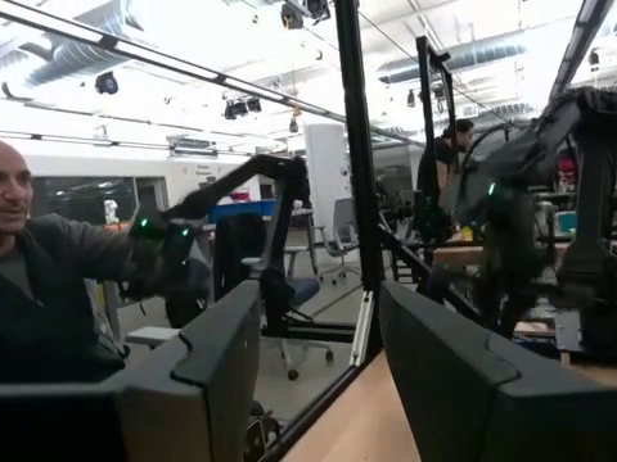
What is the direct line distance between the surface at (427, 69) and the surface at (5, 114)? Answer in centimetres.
approximately 428.1 centimetres
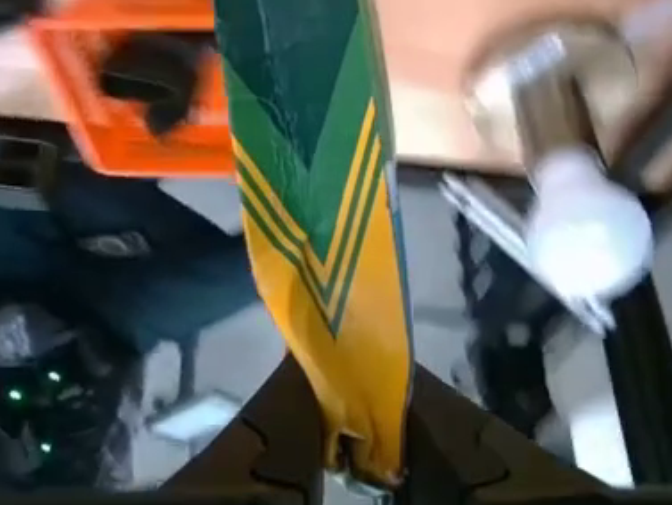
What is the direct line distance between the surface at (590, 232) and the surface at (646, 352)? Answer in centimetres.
approximately 11.5 centimetres
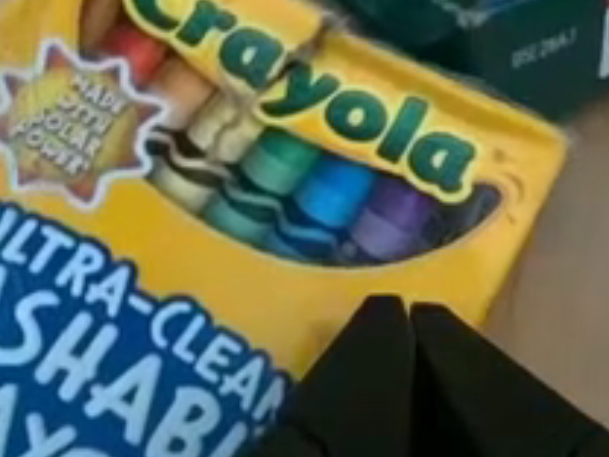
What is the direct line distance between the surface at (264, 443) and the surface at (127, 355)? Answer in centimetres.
approximately 3.7 centimetres
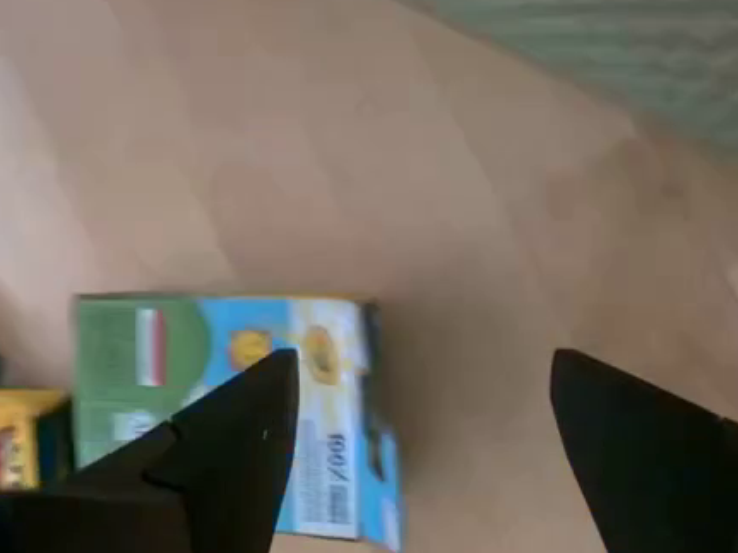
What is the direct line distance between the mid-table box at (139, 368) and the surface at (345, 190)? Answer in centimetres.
approximately 8.7 centimetres
